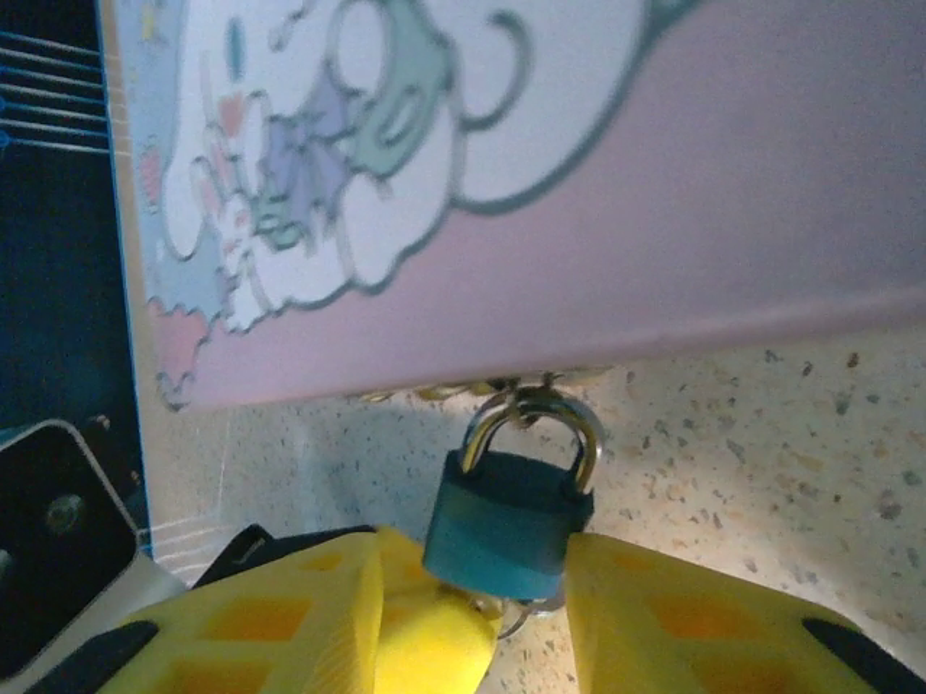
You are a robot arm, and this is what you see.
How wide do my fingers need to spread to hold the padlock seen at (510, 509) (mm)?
26 millimetres.

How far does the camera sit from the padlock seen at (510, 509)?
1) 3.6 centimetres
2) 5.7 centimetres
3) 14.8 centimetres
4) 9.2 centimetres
4)

